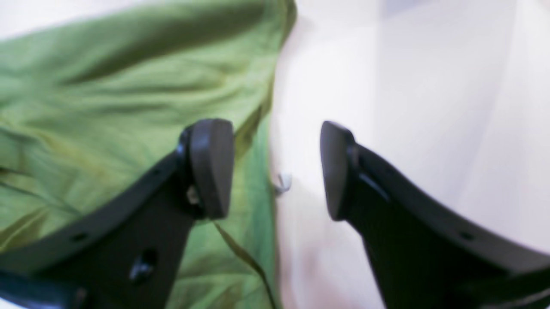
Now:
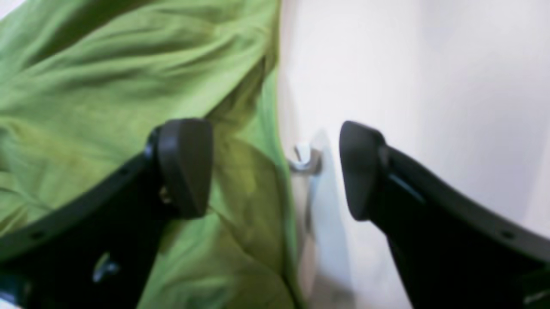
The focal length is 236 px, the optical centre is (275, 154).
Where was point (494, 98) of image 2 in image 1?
[424, 152]
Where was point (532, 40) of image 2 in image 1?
[453, 114]
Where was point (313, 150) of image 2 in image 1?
[292, 177]
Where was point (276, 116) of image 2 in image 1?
[266, 151]
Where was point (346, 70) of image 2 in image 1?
[322, 121]
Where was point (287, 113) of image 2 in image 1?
[275, 149]
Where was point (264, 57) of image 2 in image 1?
[261, 105]
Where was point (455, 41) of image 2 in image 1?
[400, 109]
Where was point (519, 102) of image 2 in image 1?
[441, 157]
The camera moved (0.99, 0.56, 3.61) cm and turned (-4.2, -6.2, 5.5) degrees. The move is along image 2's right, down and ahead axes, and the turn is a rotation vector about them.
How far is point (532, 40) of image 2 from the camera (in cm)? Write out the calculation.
In image 1: (453, 114)
Lens distortion: too large to triangulate
Depth: about 12.8 cm
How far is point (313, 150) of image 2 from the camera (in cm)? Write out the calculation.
In image 1: (292, 177)
Lens distortion: small
Without the rotation = (292, 177) rotated by (4.2, 6.2, -5.5) degrees = (319, 157)
Shift in y = 157 - 150 = 7 px, too small to triangulate
Depth: about 12.7 cm
